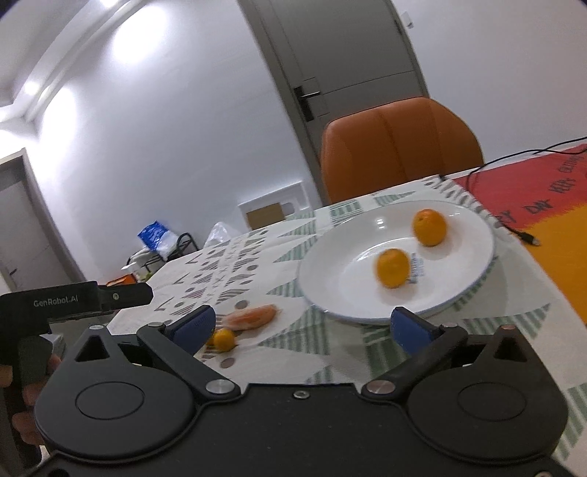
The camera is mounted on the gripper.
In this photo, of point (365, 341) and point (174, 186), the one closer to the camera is point (365, 341).
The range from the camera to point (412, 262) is 11 inches.
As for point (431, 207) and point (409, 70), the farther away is point (409, 70).
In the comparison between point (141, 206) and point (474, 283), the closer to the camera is point (474, 283).
